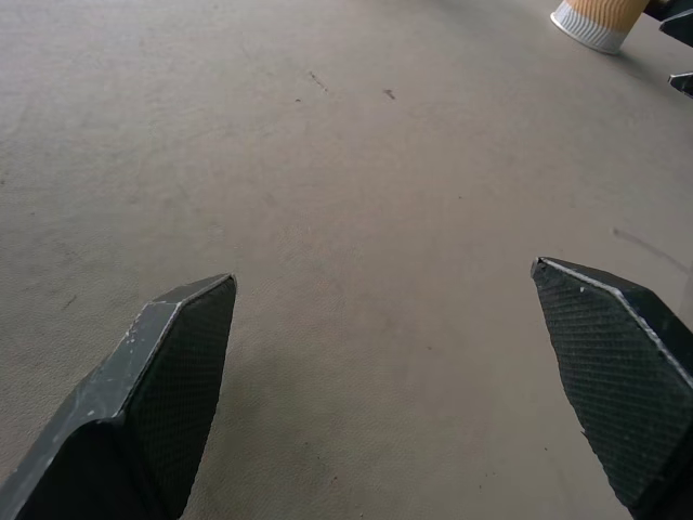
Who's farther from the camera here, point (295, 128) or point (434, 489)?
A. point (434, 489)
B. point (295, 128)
B.
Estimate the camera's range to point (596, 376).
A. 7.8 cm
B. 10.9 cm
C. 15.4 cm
A.
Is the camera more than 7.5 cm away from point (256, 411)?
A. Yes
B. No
A.
